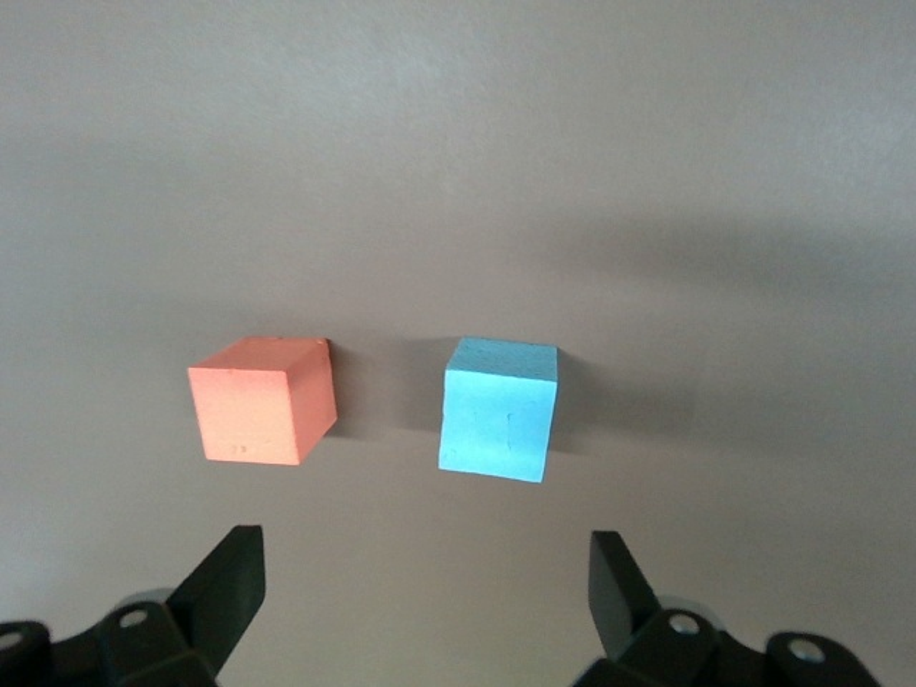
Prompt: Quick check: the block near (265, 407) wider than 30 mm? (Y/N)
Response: Y

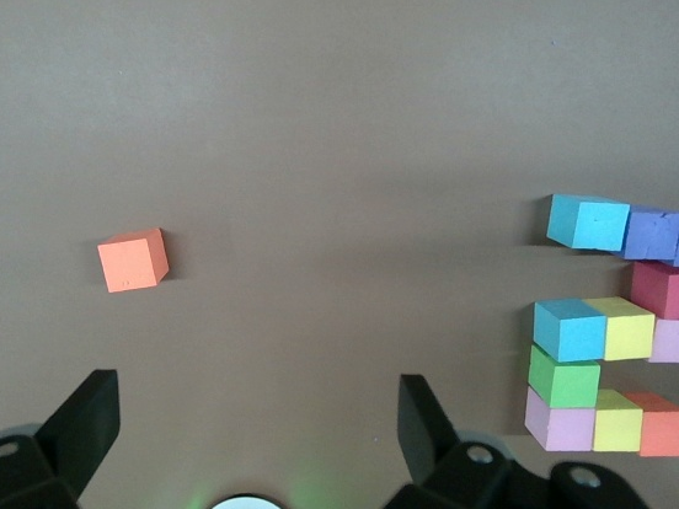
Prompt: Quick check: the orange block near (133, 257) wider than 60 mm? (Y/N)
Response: Y

